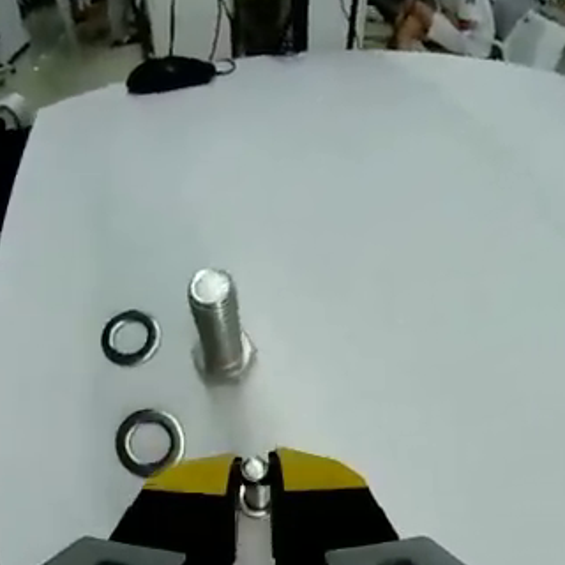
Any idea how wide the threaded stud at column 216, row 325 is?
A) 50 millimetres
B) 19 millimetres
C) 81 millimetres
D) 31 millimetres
B
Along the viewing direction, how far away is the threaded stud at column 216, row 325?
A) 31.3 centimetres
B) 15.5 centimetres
B
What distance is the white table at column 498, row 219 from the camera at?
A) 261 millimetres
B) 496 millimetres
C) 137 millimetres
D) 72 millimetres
A
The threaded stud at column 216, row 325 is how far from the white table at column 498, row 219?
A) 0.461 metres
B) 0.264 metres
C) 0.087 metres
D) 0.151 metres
B
